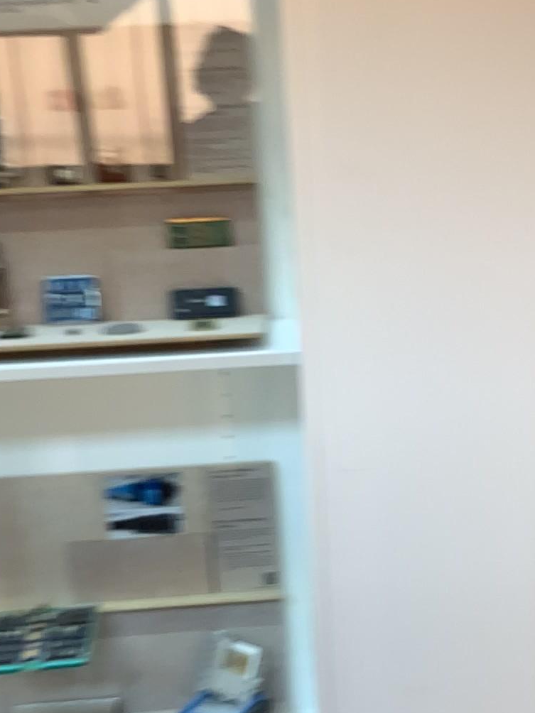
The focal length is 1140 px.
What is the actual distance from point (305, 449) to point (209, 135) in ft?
2.23

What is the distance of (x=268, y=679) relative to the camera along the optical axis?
270cm

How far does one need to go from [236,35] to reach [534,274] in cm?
79

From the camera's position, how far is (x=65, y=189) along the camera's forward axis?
2439 millimetres

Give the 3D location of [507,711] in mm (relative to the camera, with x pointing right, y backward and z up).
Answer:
(499, -2319, -738)

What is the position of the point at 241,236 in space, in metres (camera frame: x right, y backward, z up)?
(-0.05, -2.45, 0.25)

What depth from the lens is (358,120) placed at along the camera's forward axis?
2079 millimetres

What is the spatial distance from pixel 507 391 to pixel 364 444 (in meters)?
0.30

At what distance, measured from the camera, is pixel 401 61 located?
2058mm

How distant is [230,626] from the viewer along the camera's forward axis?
267cm

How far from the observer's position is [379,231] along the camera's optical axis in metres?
2.12

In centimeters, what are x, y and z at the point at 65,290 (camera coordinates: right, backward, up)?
(-43, -247, 14)

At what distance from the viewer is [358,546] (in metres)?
2.25

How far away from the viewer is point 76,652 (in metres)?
2.65

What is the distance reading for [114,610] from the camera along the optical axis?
264cm
